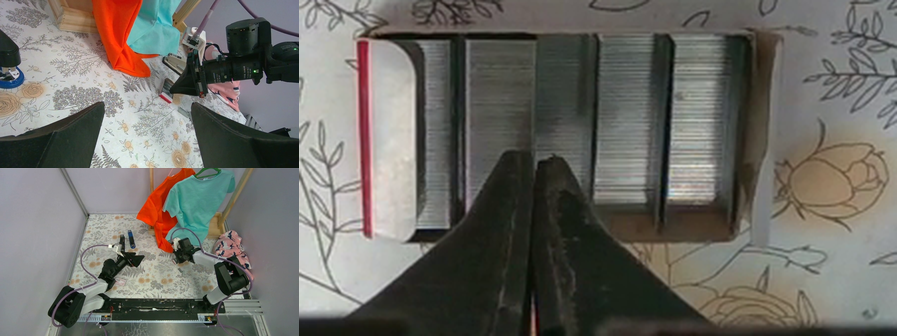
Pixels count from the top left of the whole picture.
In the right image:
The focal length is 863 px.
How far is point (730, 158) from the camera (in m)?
0.155
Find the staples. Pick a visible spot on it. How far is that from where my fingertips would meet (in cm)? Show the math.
Where the fingertips would meet: pixel (535, 174), depth ≈ 14.9 cm
Staples: pixel (633, 127), depth ≈ 15.3 cm
Forward = object depth - fingertip depth = 15.3 - 14.9 = 0.4 cm
Right of the fingertips ≈ 1.7 cm
Down from the fingertips ≈ -0.8 cm
Straight-line distance = √(forward² + right² + down²) = √(0.4² + 1.7² + (-0.8)²) = 1.9 cm
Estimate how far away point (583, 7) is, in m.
0.156
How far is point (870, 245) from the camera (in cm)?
17.1
